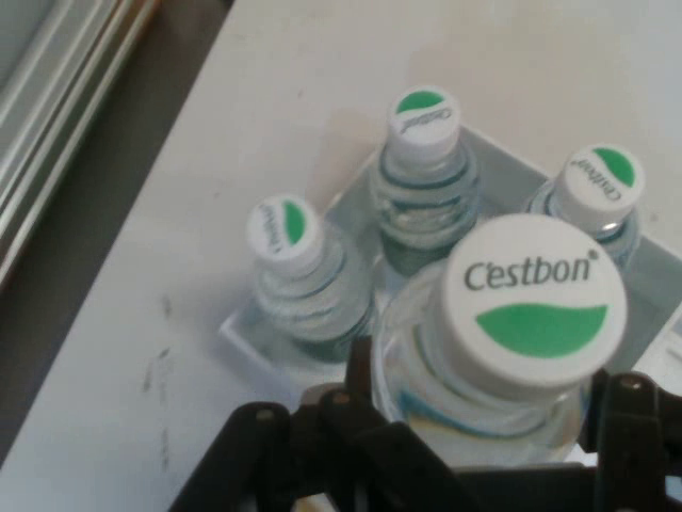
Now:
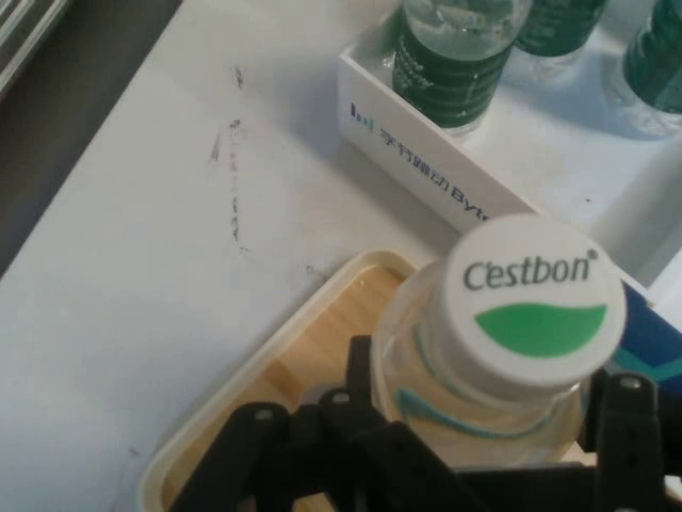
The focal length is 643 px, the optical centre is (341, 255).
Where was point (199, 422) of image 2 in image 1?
out of view
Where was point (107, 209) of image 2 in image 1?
[56, 449]
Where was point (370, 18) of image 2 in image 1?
hidden
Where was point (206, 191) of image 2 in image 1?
[139, 424]
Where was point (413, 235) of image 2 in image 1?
hidden
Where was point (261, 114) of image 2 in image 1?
[186, 341]
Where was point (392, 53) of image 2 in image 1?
hidden
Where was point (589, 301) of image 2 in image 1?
moved
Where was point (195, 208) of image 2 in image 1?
[130, 442]
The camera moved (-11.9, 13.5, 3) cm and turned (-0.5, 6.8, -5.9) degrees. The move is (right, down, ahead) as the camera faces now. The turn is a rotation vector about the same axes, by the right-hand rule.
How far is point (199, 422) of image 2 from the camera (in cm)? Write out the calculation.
In image 1: out of view, so can't triangulate
Estimated depth ≈ 34.8 cm
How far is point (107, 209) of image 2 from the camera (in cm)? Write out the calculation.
In image 1: (56, 449)
Lens distortion: small
With the camera's turn undone = (56, 449) rotated by (0.5, -6.8, 5.9) degrees = (-60, 419)
Disparity in y = 419 - 209 = 210 px
Pixels from centre = 419 - 255 = 164 px
Depth = (focal length × move down - pixels from centre × move ahead) / disparity = (643 × 13.5 - 164 × 3) / 210 = (8680.5 - 492) / 210 = 8188.5 / 210 = 39.0 cm
